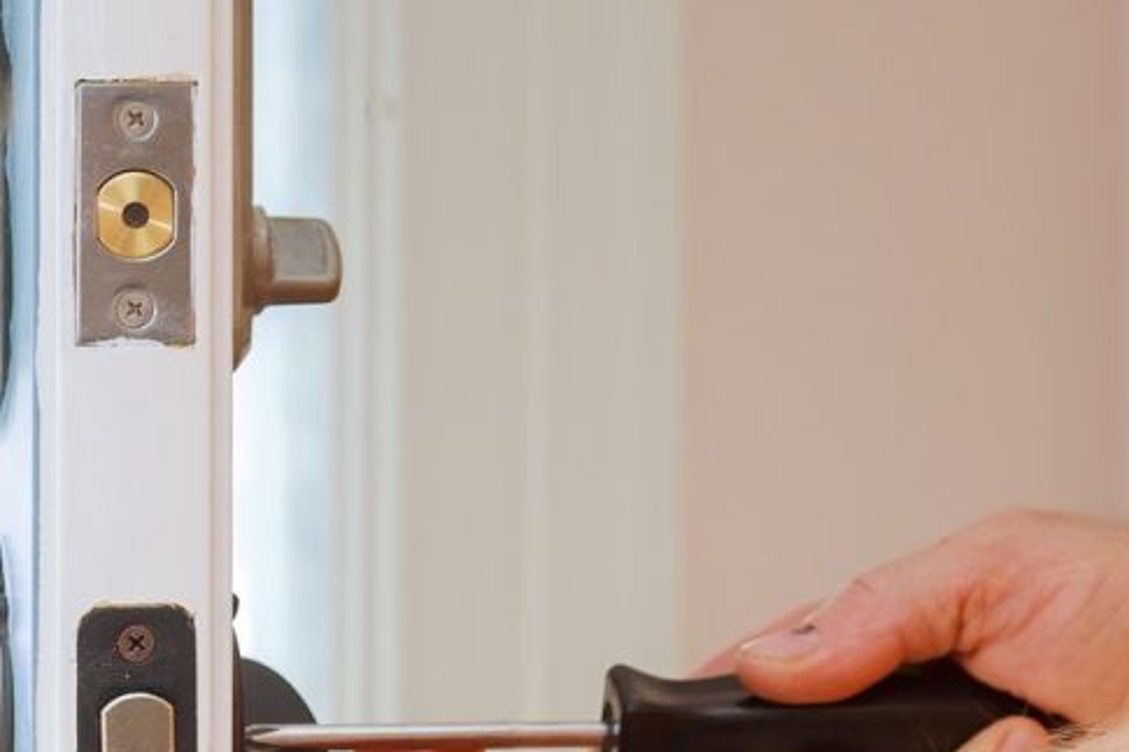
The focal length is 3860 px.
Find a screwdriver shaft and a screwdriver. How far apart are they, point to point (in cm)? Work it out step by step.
Screwdriver shaft: pixel (431, 734), depth ~ 93.2 cm
Screwdriver: pixel (704, 734), depth ~ 97.3 cm
Difference in the image plane ~ 6.4 cm
Depth difference = 97.3 - 93.2 = 4.1 cm
Total distance = sqrt(difference in the image plane**2 + depth difference**2) = sqrt(6.4**2 + 4.1**2) = 7.6 cm
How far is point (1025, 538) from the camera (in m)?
1.138
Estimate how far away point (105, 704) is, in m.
0.777
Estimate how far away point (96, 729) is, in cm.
77.6
